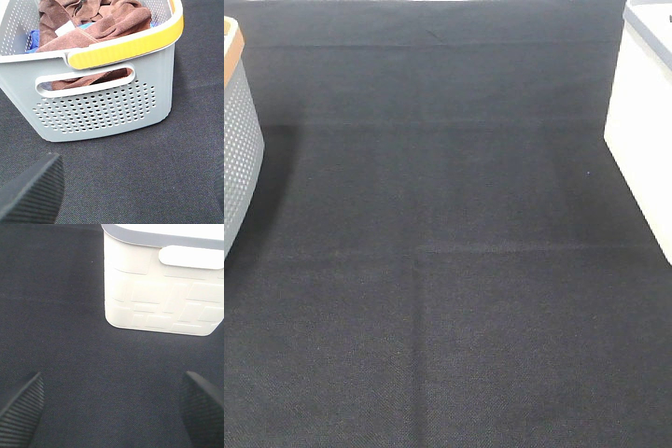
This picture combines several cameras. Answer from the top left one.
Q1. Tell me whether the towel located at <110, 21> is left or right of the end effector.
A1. That's left.

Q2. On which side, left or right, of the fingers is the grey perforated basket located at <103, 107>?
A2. The answer is left.

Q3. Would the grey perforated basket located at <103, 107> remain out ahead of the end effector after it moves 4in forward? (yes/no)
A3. yes

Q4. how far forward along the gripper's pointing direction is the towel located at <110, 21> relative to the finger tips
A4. Estimated 0.374m.

